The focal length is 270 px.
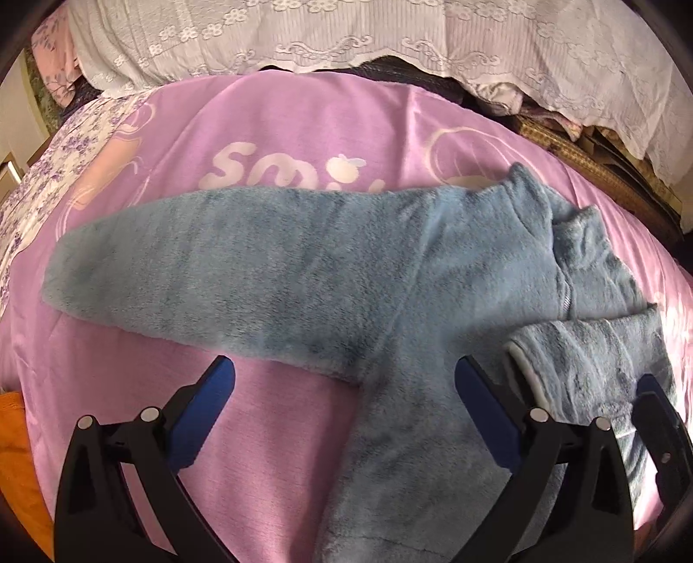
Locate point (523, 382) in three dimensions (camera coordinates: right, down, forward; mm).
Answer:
(110, 62, 131)

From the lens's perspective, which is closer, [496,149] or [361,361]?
[361,361]

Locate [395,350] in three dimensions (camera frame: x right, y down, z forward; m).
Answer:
(0.027, 0.038, 0.143)

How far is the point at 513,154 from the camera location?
0.252 metres

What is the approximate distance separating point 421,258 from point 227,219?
0.139 metres

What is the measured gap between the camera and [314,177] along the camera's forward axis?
0.216 metres

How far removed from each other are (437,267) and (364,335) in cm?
6.8

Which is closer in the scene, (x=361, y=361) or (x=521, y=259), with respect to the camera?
(x=361, y=361)

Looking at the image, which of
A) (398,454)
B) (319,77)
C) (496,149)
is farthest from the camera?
(319,77)

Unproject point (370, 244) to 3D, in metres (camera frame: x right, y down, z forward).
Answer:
(0.016, -0.025, 0.178)

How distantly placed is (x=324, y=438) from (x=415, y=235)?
144 millimetres

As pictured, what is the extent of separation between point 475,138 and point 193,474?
1.342ft

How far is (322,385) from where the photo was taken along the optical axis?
0.146 m

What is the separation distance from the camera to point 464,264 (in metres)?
0.175

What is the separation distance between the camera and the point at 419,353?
143 millimetres

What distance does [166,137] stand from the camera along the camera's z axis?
0.240 metres

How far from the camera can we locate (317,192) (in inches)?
7.70

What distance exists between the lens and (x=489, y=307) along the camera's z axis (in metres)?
0.163

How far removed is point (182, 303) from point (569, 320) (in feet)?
0.960

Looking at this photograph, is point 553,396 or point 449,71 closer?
point 553,396

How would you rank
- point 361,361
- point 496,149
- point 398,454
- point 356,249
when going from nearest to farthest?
point 398,454, point 361,361, point 356,249, point 496,149

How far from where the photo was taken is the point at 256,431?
0.129 meters

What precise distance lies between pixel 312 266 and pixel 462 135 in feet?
0.822
